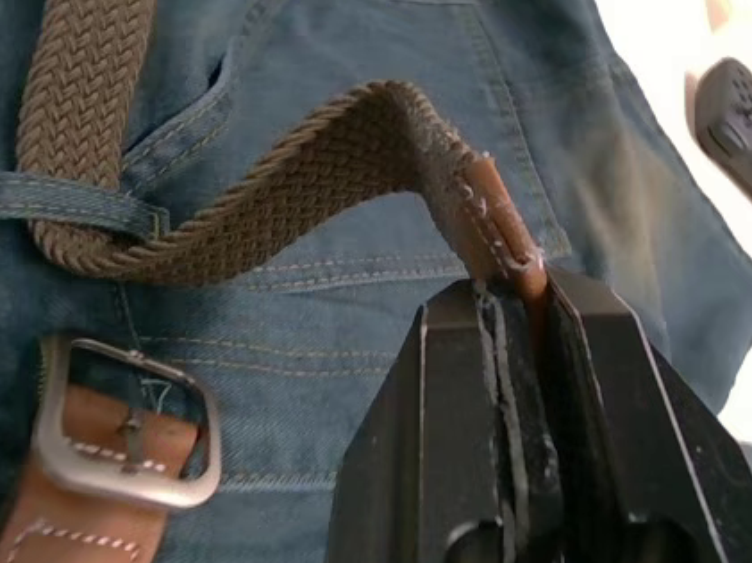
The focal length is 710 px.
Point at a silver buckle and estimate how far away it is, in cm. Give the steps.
Location: (127, 481)
Edges: (41, 408), (218, 440)
Span in pixels = √((218 - 41)² + (440 - 408)²) = 180 px
Actual span ≈ 3.9 cm
Depth = focal length · actual span / span in pixels = 710 · 3.9 / 180 = 15.4 cm
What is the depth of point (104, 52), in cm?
18.6
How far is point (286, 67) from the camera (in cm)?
26.9
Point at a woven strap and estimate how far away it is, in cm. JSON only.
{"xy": [377, 142], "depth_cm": 11.9}
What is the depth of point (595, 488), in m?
0.06
